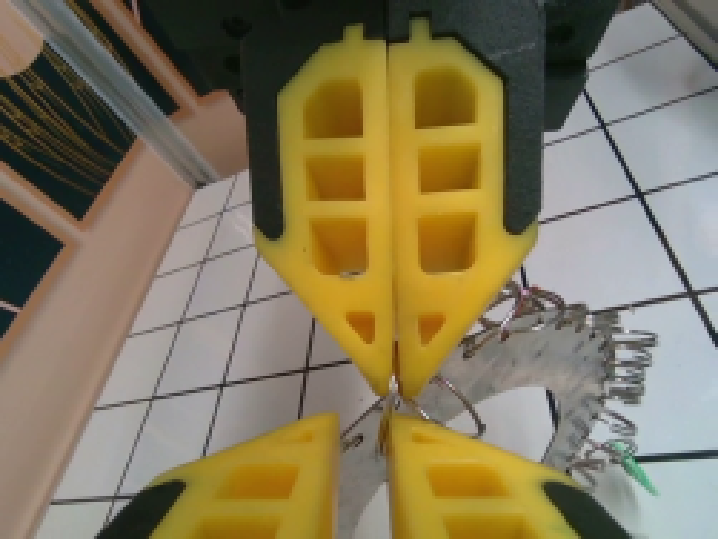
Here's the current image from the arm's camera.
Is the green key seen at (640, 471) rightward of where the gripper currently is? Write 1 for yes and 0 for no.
1
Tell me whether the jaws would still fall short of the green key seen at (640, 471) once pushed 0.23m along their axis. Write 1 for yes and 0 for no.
0
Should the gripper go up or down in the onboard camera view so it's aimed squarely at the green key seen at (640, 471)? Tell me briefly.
Move down in the image.
